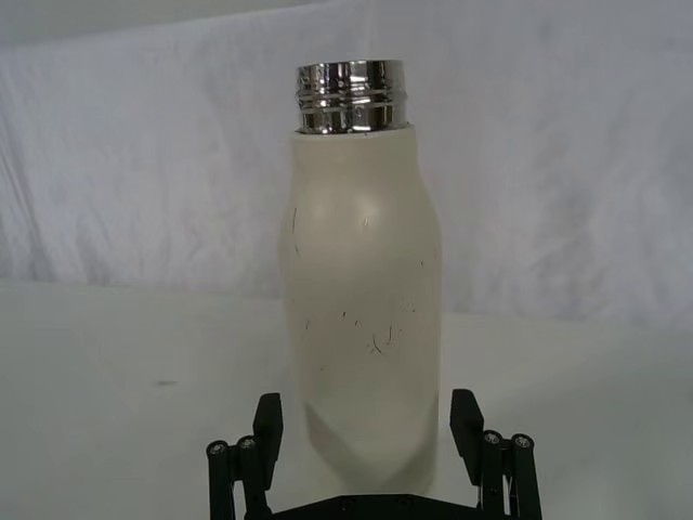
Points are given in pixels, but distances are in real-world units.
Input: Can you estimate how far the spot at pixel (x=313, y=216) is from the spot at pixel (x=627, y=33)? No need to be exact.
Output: Approximately 390 millimetres.
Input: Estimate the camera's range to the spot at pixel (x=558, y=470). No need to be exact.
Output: Approximately 259 millimetres.
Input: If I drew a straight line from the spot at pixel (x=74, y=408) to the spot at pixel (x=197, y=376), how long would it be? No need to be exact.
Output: Approximately 101 millimetres.
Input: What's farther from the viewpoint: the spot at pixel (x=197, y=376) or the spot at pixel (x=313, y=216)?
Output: The spot at pixel (x=197, y=376).
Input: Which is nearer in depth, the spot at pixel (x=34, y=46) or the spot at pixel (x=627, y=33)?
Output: The spot at pixel (x=627, y=33).
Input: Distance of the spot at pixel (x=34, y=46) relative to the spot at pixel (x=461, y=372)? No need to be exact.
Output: Approximately 648 millimetres.
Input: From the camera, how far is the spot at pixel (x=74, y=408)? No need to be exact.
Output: Approximately 355 millimetres.
